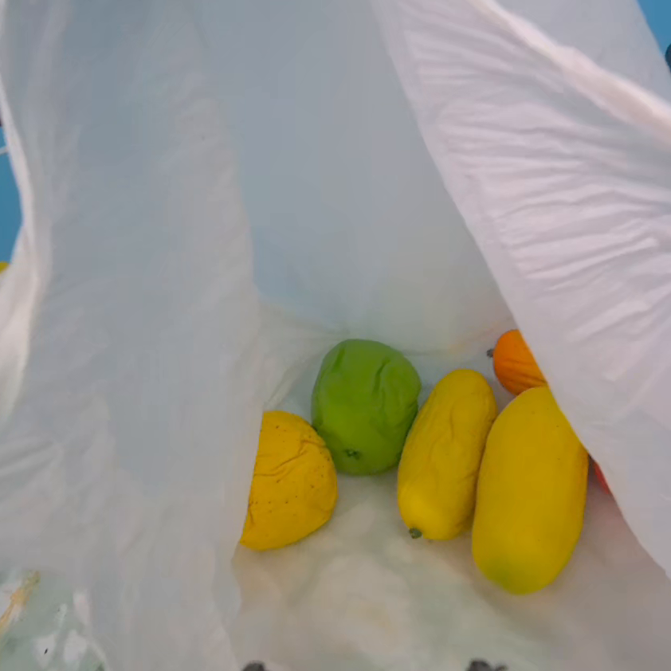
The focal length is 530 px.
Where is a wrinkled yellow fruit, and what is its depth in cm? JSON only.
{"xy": [445, 443], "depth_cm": 28.5}
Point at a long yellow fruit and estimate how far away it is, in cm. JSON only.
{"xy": [531, 492], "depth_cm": 26.5}
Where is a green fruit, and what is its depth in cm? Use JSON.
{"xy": [366, 390], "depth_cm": 31.0}
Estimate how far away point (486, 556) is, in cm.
25.8
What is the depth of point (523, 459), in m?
0.28
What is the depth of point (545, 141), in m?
0.10
